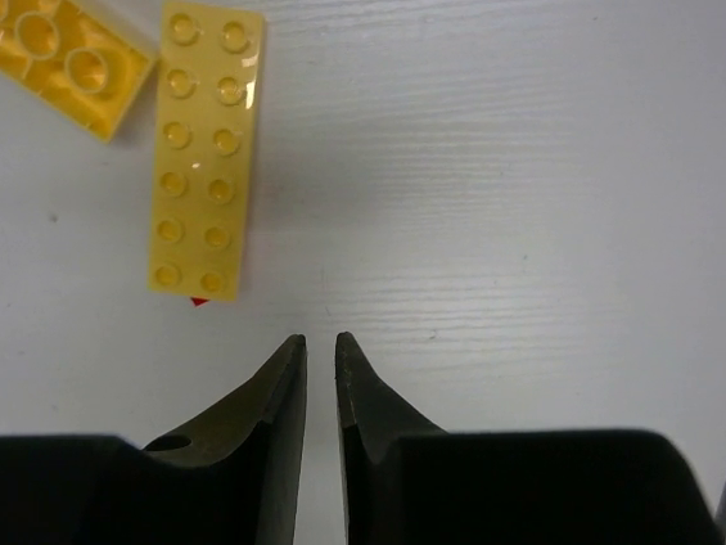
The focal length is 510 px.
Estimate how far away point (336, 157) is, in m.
0.180
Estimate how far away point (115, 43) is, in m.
0.149
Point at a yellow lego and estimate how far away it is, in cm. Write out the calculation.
Pixel: (210, 46)
Edges: (190, 296), (214, 8)
Size in the image = √((214 − 190)² + (296 − 8)²) = 289 px
Physical size ≈ 9.3 cm
Distance = focal length × physical size / size in the image = 510 × 9.3 / 289 = 16.4 cm
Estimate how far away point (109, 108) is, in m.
0.156
